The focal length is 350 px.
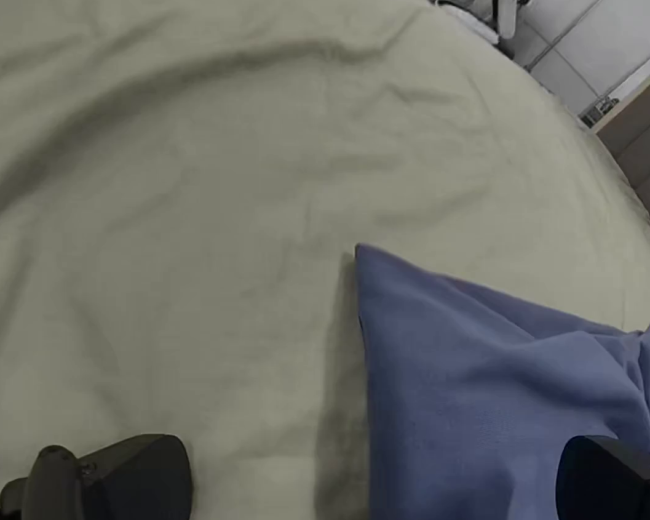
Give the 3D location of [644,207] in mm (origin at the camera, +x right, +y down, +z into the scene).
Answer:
(1024, -187, 799)

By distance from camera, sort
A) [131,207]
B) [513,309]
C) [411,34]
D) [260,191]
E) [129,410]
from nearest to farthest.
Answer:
[129,410] → [131,207] → [260,191] → [513,309] → [411,34]

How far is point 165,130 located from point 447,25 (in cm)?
75.2

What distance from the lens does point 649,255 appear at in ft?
1.717

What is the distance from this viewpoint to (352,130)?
0.209m

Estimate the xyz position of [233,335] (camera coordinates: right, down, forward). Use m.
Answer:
(-0.031, 0.025, 0.114)

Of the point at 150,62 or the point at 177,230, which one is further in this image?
the point at 150,62

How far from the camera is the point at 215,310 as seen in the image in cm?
11.6

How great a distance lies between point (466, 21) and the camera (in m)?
1.987

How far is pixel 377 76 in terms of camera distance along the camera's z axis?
10.72 inches

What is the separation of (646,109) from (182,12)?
1.442 m

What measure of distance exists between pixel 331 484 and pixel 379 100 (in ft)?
0.820

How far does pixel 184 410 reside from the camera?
9.4 cm

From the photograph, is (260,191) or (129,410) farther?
(260,191)

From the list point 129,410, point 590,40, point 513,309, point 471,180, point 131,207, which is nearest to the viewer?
point 129,410

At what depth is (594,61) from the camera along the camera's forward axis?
6.757 feet

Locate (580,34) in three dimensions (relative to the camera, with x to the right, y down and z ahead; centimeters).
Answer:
(228.0, -217.9, 221.2)

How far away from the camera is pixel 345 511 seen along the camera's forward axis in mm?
97

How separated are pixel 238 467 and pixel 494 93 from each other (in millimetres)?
560

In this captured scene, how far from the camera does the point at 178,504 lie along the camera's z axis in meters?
0.071

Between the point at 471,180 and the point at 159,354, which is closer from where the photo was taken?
the point at 159,354

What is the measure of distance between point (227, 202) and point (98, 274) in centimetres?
5.9

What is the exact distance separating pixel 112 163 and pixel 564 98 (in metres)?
3.436
